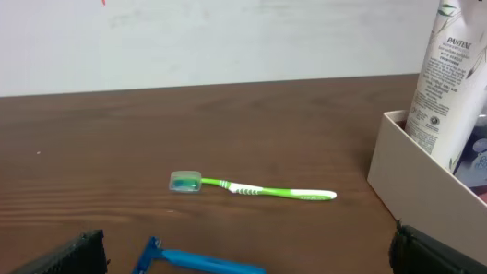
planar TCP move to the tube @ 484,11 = 0.173 m to the right / 0.060 m up
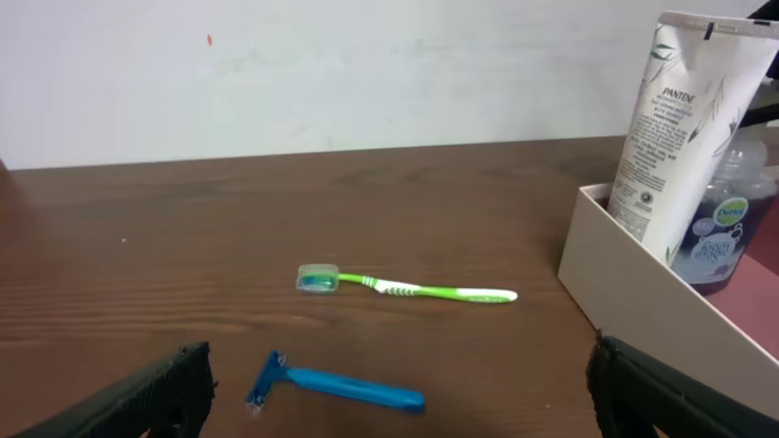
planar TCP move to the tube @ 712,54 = 0.173 m to the right / 0.060 m up
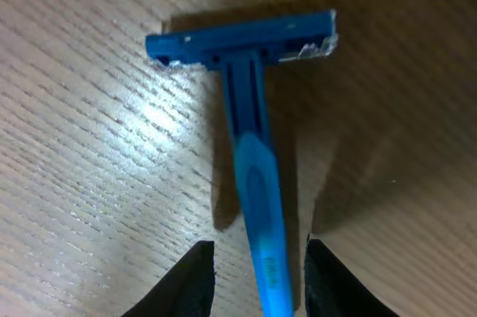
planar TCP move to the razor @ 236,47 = 0.003 m to the left / 0.062 m up
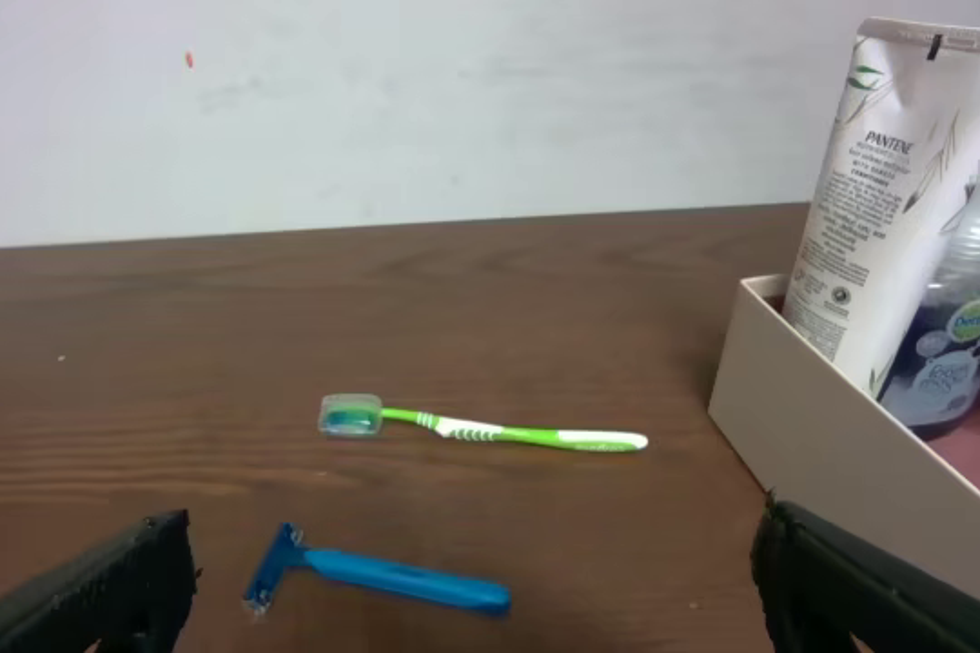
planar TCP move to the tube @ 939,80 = 0.173 m to the right / 0.060 m up
